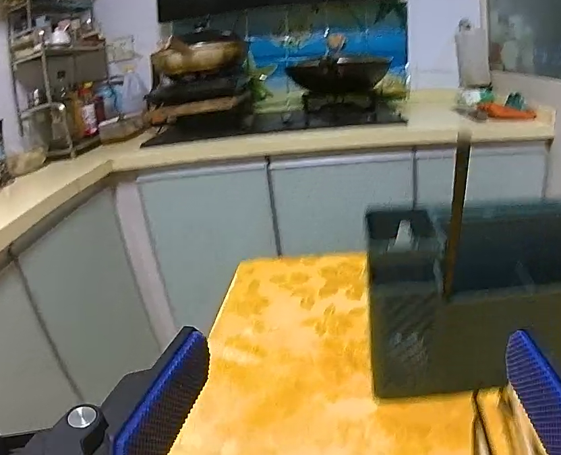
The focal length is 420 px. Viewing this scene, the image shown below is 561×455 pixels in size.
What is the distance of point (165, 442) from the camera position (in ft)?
0.277

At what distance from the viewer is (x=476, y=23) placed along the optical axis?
4.284ft

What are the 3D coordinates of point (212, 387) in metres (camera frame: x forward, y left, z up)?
(0.402, 0.074, -0.162)

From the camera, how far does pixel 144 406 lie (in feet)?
0.262

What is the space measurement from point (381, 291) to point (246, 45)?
3.710ft

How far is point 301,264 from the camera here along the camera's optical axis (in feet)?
2.033

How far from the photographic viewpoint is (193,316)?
4.086ft

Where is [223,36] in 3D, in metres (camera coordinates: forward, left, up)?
(1.166, 0.191, 0.574)

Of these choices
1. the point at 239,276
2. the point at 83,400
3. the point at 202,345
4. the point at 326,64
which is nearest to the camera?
the point at 202,345

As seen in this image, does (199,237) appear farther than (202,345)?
Yes

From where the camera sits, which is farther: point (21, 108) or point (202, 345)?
point (21, 108)

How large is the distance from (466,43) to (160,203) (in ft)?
3.762

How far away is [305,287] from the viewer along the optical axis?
56.0 centimetres

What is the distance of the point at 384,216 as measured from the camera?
354 millimetres

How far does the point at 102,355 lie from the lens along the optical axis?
0.958m

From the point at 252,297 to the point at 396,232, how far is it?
259mm

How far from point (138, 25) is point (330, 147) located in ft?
3.308

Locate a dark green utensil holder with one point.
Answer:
(481,295)

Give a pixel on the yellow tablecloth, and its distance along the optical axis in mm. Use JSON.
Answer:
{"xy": [302, 449], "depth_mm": 317}
